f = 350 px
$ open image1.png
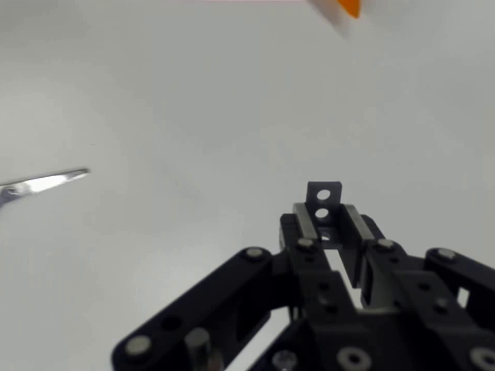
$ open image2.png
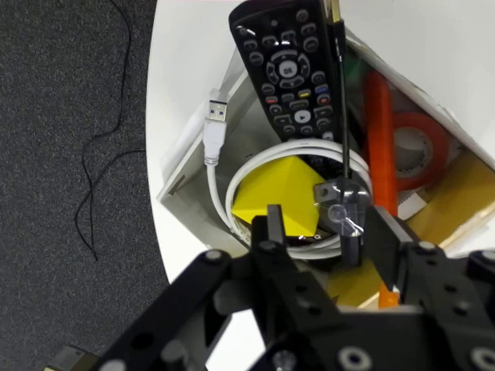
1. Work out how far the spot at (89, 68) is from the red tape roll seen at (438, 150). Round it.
About 1.22 m
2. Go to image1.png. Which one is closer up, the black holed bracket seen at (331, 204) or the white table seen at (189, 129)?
The black holed bracket
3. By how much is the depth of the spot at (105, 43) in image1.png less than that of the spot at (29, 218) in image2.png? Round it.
1.31 m
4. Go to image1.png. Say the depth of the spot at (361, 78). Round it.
About 0.24 m
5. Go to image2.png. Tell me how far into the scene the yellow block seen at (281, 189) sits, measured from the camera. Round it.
About 0.25 m
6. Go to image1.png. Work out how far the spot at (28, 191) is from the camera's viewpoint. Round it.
About 0.30 m
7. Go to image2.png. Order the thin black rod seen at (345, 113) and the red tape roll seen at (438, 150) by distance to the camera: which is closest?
The thin black rod
